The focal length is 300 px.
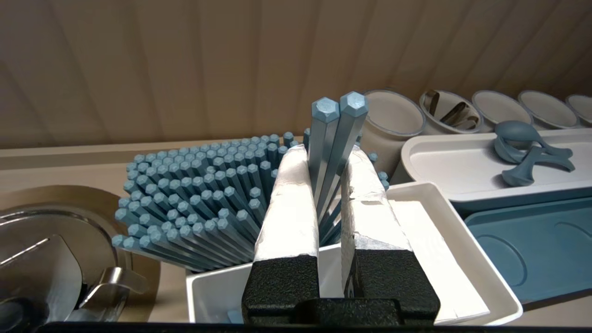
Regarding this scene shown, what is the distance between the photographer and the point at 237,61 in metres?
0.412

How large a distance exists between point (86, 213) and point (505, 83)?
733 mm

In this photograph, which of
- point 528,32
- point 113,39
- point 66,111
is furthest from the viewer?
point 528,32

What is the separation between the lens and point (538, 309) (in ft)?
1.412

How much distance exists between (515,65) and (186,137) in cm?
59.2

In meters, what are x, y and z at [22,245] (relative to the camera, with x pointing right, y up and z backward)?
(-0.339, -0.094, -0.370)

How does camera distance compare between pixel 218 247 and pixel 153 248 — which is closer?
pixel 153 248

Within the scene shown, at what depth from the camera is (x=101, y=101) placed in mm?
411

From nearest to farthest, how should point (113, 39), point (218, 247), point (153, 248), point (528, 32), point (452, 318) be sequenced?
point (153, 248)
point (218, 247)
point (452, 318)
point (113, 39)
point (528, 32)

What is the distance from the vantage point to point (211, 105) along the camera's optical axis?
45.9 cm

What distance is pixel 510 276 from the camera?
388 mm

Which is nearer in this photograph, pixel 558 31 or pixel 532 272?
pixel 532 272

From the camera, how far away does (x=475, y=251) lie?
30.4 centimetres

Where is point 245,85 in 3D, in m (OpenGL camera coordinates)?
(-0.075, 0.125, -0.445)

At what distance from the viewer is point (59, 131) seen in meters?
0.433

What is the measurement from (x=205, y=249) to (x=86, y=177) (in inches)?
13.57

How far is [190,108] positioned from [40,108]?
19.1 centimetres

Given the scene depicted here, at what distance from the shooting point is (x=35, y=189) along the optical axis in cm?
42.0

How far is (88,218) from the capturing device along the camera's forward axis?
0.402 meters

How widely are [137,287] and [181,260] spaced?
93 millimetres

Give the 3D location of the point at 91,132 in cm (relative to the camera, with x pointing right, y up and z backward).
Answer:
(-30.7, 5.6, -44.7)

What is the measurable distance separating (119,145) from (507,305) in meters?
0.531
